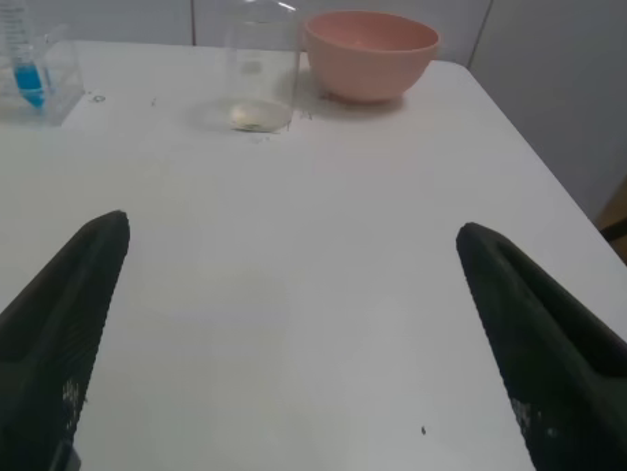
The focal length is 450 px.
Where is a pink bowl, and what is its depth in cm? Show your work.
Position in the image: (382, 60)
Edge pixels: (308, 56), (434, 56)
Apparent span = 434 − 308 = 126 px
True span ≈ 13.0 cm
Depth = focal length × true span / apparent span = 450 × 13.0 / 126 = 46.4 cm
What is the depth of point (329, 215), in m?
0.359
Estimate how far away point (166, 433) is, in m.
0.224
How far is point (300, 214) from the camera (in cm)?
35.9
